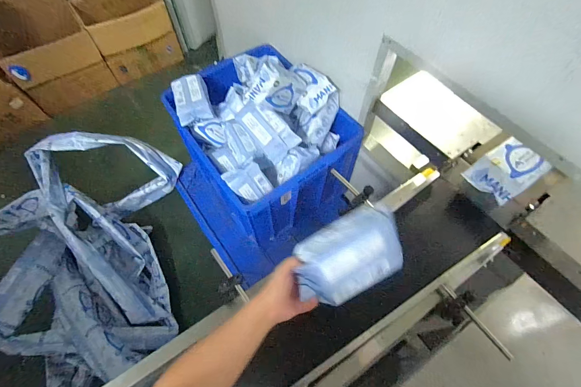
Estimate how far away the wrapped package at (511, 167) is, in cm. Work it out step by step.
Edges: (480, 191), (532, 150)
Physical size ≈ 15.0 cm
Size in the image = √((532 − 480)² + (191 − 150)²) = 66 px
Focal length ≈ 290 px
Depth = focal length × physical size ÷ size in the image = 290 × 15.0 ÷ 66 = 65.9 cm
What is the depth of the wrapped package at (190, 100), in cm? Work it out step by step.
Edges: (183, 76), (197, 122)
Physical size ≈ 16.3 cm
Size in the image = √((197 − 183)² + (122 − 76)²) = 48 px
Depth = focal length × physical size ÷ size in the image = 290 × 16.3 ÷ 48 = 98.5 cm
